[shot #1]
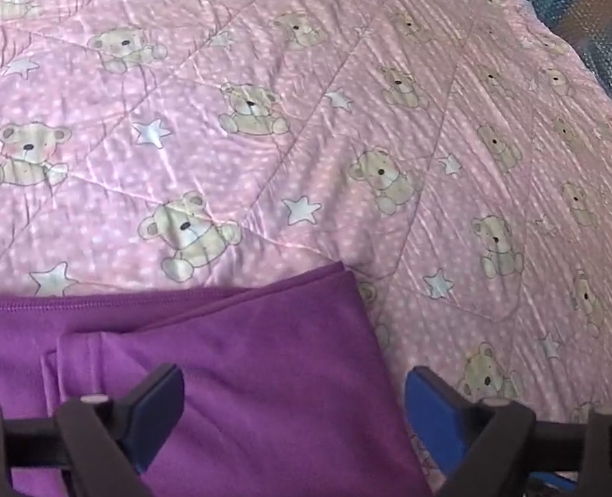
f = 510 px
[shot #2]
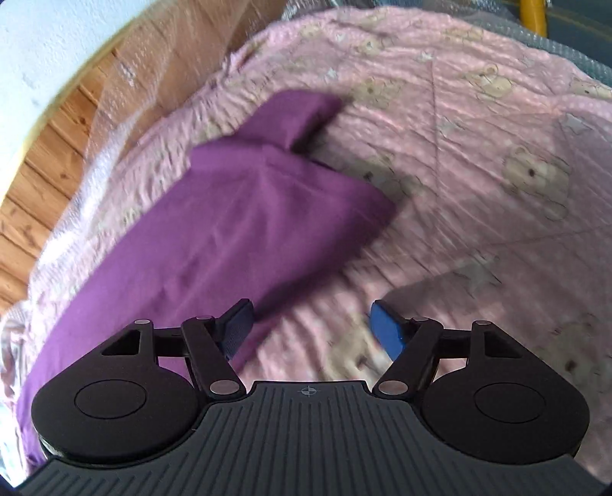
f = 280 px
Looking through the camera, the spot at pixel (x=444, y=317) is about 14.5 centimetres away.
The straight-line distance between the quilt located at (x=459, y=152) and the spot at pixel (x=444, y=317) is 12.5 centimetres.
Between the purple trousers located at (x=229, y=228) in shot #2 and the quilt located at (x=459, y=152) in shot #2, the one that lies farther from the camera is the purple trousers.
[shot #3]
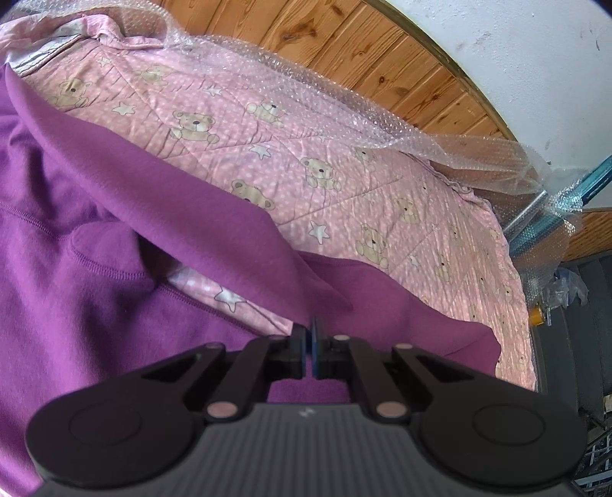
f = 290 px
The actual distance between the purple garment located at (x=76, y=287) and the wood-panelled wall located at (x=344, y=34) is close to 47.7 centimetres.
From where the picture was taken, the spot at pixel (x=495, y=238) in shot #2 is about 15.0 centimetres away.
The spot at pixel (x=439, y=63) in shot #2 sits 24.6 centimetres from the camera.
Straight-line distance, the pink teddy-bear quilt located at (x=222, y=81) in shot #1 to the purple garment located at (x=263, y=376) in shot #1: 24.7 centimetres.
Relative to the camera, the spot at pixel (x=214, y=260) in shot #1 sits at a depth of 31.4 centimetres.
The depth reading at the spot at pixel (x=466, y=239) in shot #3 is 58.0 centimetres.
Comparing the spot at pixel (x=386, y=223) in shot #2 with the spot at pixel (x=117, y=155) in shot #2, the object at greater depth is the spot at pixel (x=117, y=155) in shot #2.
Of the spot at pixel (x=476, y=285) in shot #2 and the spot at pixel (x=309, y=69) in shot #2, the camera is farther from the spot at pixel (x=309, y=69) in shot #2.
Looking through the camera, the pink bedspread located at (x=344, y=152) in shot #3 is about 43.0 centimetres away.
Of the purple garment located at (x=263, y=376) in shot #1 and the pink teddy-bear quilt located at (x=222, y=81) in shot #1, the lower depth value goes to the purple garment.
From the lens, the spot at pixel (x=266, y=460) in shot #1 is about 25.1 centimetres away.
